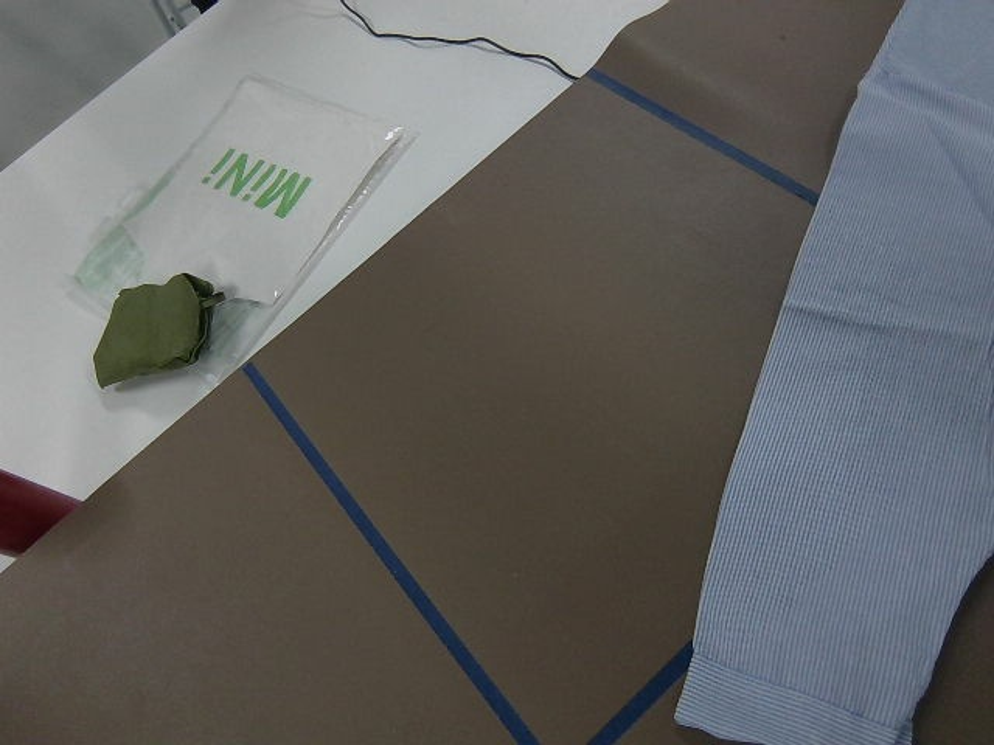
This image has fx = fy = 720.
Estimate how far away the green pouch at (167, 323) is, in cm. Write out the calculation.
Real size: about 12.1 cm
Edges: (100, 341), (211, 312)
Size in the image = sqrt((211 - 100)^2 + (341 - 312)^2) = 115 px
Distance = focal length * real size / size in the image = 720 * 12.1 / 115 = 75.8 cm
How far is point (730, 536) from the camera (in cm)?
44.0
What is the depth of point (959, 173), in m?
0.508
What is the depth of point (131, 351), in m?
0.737
